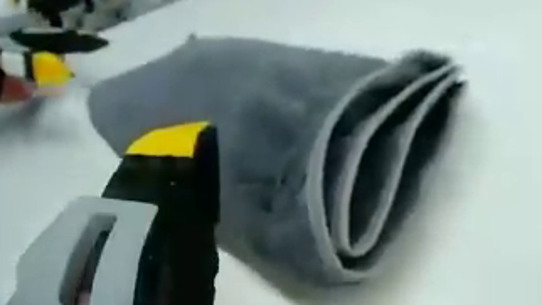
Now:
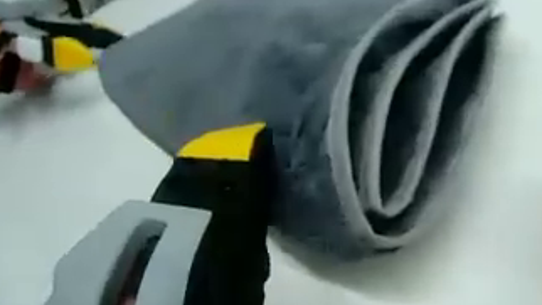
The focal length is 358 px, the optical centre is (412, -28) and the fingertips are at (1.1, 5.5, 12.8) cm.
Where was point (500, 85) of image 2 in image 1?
[461, 144]
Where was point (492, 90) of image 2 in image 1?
[453, 148]
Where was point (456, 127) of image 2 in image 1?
[414, 185]
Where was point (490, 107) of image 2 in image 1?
[450, 164]
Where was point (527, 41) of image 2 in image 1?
[489, 102]
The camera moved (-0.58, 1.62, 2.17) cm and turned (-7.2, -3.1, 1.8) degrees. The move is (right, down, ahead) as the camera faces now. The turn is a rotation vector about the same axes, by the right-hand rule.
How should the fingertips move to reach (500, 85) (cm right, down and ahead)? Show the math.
Match in image 1: (461, 144)
Lens distortion: large, but it mostly cancels out here
With the camera's turn undone = (461, 144) rotated by (7.2, 3.1, -1.8) degrees = (482, 91)
Disparity in x = 482 − 500 = -18 px
Pixels from centre = 482 − 412 = 70 px
Depth = (focal length × move right − pixels from centre × move ahead) ÷ disparity = (358 × (-0.58) − 70 × 2.17) ÷ (-18) = (-207.64 − 151.9) ÷ (-18) = -359.54 ÷ (-18) = 20.0 cm
Right of the camera ≈ 5.2 cm
Down from the camera ≈ 6.6 cm
From the fingertips = (right, down, depth) − fingertips = (5.2, 6.6, 20.0) − (1.1, 5.5, 12.8) = (4.1, 1.1, 7.2) cm
Between the fingers? no
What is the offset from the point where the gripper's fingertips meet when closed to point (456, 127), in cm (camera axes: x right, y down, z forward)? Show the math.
Match in image 1: (414, 185)
Lens distortion: too large to triangulate
Depth by eye ≈ 14.4 cm
Right of the camera ≈ 1.9 cm
Down from the camera ≈ 6.7 cm
From the fingertips = (right, down, depth) − fingertips = (1.9, 6.7, 14.4) − (1.1, 5.5, 12.8) = (0.8, 1.2, 1.6) cm
Between the fingers? no
